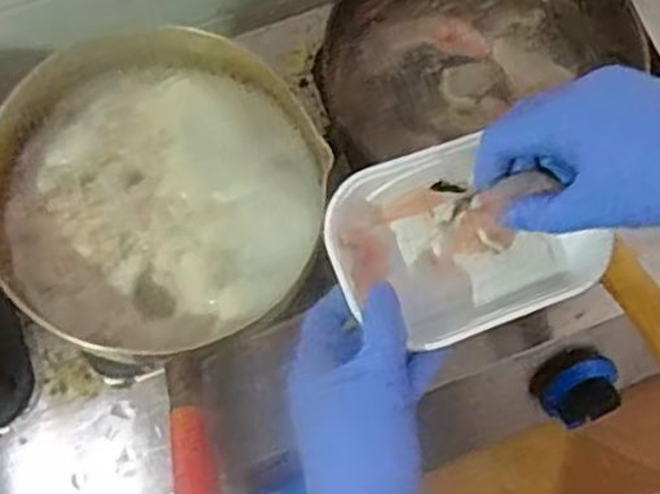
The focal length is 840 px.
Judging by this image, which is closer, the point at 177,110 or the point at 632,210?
the point at 632,210

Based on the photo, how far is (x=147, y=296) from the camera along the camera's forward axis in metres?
0.518

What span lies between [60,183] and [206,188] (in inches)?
3.66

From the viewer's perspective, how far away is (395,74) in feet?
1.871

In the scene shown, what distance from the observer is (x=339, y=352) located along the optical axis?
0.386 meters

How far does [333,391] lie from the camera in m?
0.379

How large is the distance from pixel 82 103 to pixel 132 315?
0.480 feet

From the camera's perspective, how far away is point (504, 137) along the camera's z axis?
409 mm

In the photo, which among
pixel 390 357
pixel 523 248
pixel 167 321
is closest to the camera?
pixel 390 357

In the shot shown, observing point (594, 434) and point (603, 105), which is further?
point (594, 434)

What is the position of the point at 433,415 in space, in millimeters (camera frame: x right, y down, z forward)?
(87, 143, 711)

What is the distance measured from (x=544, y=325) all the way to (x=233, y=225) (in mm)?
293

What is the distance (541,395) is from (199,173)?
29.5 centimetres

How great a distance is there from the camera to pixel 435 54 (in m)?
0.571

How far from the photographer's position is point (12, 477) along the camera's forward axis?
1.813ft

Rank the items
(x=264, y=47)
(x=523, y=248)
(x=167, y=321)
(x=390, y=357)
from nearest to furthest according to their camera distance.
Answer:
(x=390, y=357), (x=523, y=248), (x=167, y=321), (x=264, y=47)

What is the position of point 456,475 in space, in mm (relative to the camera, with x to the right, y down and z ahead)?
(103, 186, 683)

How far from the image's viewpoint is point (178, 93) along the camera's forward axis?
55.3cm

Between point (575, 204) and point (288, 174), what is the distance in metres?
0.201

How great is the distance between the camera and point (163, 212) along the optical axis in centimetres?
53.3

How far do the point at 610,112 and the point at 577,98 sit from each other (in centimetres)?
1.6

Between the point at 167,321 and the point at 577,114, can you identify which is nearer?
the point at 577,114

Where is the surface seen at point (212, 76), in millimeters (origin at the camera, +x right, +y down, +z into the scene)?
(-77, -112, 555)
